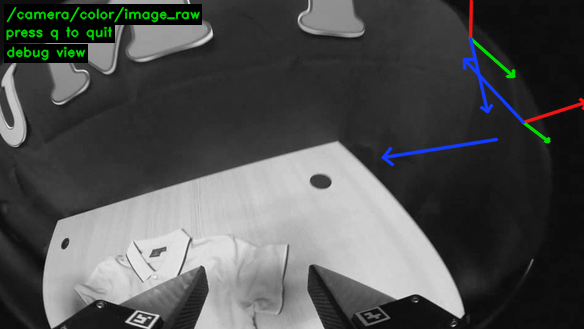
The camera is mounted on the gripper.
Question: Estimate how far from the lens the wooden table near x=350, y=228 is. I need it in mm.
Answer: 350 millimetres

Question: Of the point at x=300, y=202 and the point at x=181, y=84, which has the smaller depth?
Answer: The point at x=181, y=84

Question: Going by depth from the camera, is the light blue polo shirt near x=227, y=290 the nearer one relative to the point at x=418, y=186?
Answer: Yes

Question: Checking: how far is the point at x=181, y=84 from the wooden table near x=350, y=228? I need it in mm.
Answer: 441 millimetres

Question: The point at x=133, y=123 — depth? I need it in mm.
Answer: 300 millimetres

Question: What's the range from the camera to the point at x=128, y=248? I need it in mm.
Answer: 303 millimetres

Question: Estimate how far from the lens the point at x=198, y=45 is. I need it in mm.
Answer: 253 millimetres

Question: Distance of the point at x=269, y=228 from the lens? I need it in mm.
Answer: 362 millimetres

